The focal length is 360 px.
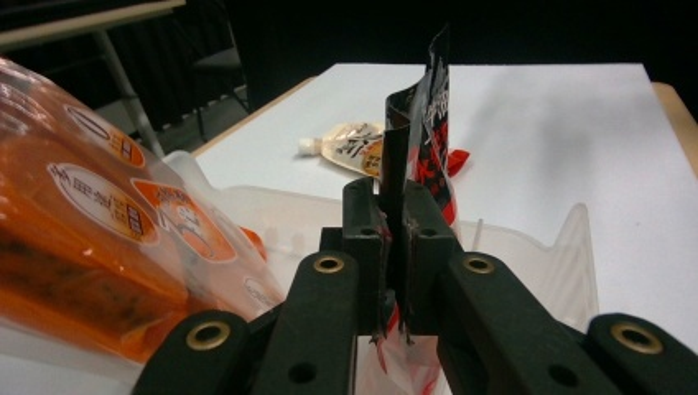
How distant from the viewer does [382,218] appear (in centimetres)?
9.2

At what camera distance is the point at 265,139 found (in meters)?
0.465

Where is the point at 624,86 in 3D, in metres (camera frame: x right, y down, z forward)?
(0.364, -0.148, 0.468)

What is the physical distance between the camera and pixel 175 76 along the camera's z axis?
7.368 ft

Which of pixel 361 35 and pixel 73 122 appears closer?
pixel 73 122

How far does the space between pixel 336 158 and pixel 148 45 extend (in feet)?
7.260

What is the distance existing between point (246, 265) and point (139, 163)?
0.225ft

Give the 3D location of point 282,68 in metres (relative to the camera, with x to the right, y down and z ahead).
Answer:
(-0.290, -0.564, 1.549)

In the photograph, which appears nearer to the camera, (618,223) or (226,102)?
(618,223)

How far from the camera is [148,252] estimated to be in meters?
0.108

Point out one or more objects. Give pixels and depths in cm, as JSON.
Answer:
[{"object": "red-black sachet", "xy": [432, 155], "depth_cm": 12.3}]

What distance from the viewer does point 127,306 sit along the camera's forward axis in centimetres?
9.5

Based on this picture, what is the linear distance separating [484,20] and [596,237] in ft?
3.194

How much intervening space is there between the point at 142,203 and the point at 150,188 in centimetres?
2.1

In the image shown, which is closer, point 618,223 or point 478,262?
point 478,262

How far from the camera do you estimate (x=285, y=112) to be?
53.4 cm

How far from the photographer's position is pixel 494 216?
28.7cm

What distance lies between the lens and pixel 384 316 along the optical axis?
8.7 cm
